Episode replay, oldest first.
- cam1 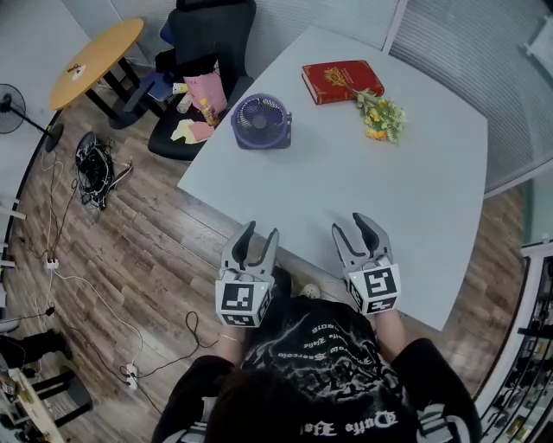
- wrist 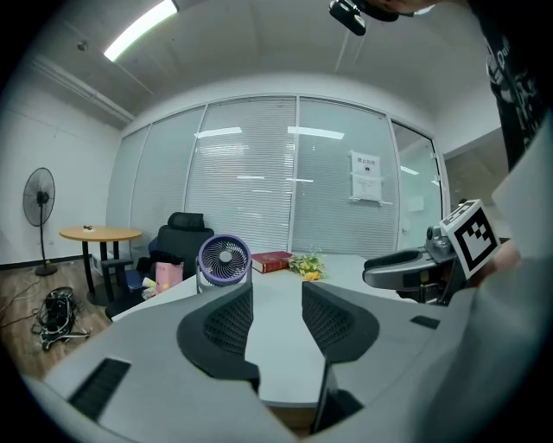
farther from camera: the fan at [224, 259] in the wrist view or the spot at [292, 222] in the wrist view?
The spot at [292, 222] in the wrist view
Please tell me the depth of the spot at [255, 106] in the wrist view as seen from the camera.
~116.5 centimetres
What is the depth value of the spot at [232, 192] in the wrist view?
~115.6 centimetres
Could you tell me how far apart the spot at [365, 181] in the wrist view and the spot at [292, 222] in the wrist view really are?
~79.2 centimetres
